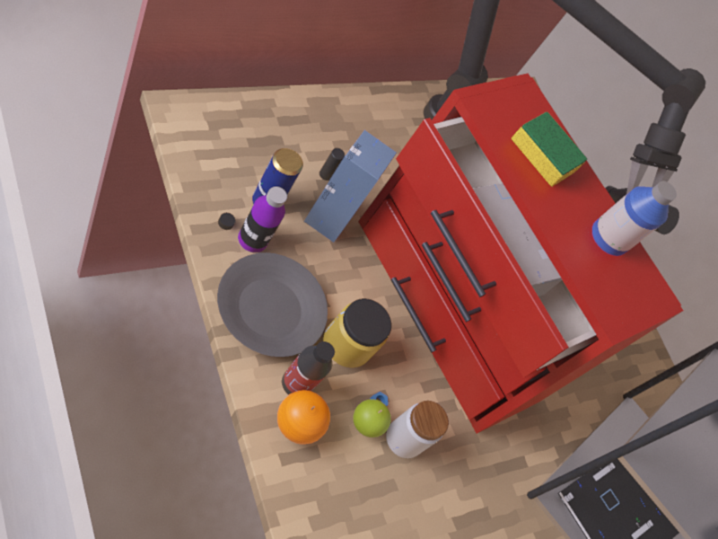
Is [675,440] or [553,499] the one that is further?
[553,499]

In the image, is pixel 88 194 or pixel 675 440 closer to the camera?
pixel 675 440

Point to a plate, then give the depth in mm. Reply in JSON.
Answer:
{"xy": [272, 304], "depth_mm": 1473}

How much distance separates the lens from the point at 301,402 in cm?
133.5

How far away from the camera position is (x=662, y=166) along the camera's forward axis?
65.08 inches

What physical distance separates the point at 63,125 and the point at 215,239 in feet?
3.88

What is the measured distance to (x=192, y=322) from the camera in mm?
2336

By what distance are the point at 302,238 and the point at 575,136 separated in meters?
1.95

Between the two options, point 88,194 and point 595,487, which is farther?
point 88,194

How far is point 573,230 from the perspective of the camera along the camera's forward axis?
126.9 cm

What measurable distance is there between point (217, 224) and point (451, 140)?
16.67 inches

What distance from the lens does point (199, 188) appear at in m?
1.53

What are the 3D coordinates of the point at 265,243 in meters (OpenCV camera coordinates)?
(-0.158, -0.043, 1.494)

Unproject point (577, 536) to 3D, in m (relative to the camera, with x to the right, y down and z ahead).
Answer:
(0.364, 0.444, 1.477)

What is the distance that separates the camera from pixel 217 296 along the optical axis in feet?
4.67

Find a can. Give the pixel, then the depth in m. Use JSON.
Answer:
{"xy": [279, 172], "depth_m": 1.452}

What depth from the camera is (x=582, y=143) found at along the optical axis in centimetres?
324.5

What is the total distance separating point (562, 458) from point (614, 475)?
9.5cm

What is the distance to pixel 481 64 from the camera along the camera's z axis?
5.508ft
